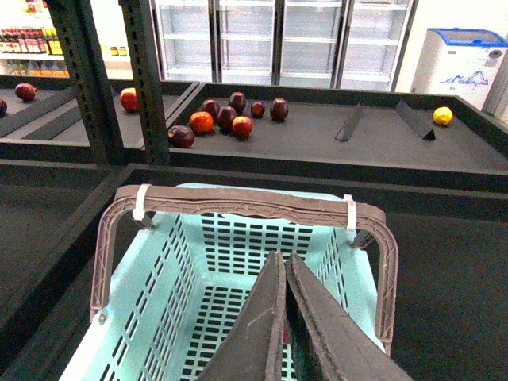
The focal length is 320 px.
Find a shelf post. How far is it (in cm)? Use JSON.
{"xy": [71, 15], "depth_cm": 66.3}
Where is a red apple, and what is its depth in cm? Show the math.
Location: (242, 123)
Endpoints: (240, 137), (244, 116)
Apparent span = sqrt((244 - 240)^2 + (137 - 116)^2) = 21 px
Physical span: about 7.7 cm
Distance from the camera = focal length * physical span / apparent span = 320 * 7.7 / 21 = 117.3 cm
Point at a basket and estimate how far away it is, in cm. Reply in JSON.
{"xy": [168, 307], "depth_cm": 45.7}
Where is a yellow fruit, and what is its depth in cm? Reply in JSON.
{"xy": [443, 114], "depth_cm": 126.9}
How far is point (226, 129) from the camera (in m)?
1.207
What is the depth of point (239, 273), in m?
0.592
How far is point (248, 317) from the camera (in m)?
0.070
